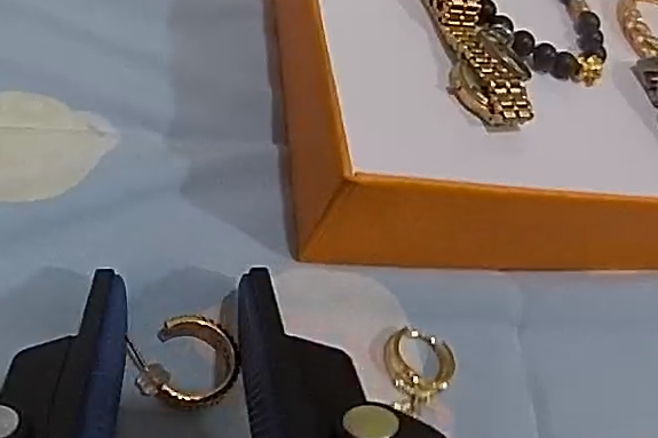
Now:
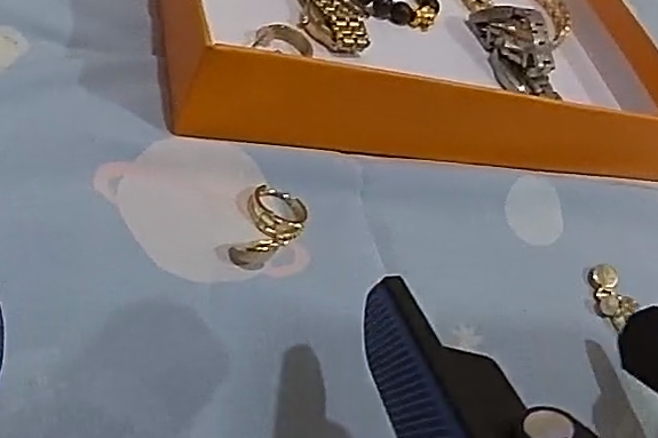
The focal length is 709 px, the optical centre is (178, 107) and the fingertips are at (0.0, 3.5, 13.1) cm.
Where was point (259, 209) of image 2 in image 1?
[397, 361]
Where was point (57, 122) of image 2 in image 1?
[153, 252]
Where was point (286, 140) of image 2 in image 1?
[434, 262]
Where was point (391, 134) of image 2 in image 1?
[558, 251]
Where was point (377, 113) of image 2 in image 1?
[549, 234]
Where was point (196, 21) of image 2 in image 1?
[327, 111]
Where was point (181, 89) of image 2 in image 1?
[311, 207]
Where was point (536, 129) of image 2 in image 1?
out of view
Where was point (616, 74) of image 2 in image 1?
out of view
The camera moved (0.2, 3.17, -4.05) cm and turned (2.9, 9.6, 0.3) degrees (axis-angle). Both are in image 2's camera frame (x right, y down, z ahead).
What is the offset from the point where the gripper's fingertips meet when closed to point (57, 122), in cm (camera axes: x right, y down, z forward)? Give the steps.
Same point in image 1: (153, 252)
Lens distortion: small
With the camera's turn undone = (153, 252) rotated by (-2.9, -9.6, -0.3) degrees = (32, 294)
Parallax in y = 294 − 122 = 172 px
Pixels from centre = 294 − 107 = 187 px
Depth = (focal length × move down − pixels from centre × move ahead) / parallax = (709 × 3.17 − 187 × (-4.05)) / 172 = (2247.53 − (-757.35)) / 172 = 3004.88 / 172 = 17.5 cm
Right of the camera = (x − centre x) × depth / focal length = (57 − 178) × 17.5 / 709 = -3.0 cm
Down from the camera = (y − centre y) × depth / focal length = (122 − 107) × 17.5 / 709 = 0.4 cm
Offset = (right, down, depth) − fingertips = (-3.0, 0.4, 17.5) − (0.0, 3.5, 13.1) = (-3.0, -3.1, 4.4) cm
Would closing now pinch that exact spot? no
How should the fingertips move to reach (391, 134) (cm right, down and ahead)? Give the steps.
Same point in image 1: (558, 251)
Lens distortion: too large to triangulate
Estimated depth ≈ 18.9 cm
Right of the camera ≈ 5.9 cm
Down from the camera ≈ 0.7 cm
Offset = (right, down, depth) − fingertips = (5.9, 0.7, 18.9) − (0.0, 3.5, 13.1) = (5.9, -2.8, 5.8) cm
Would closing now pinch that exact spot? no
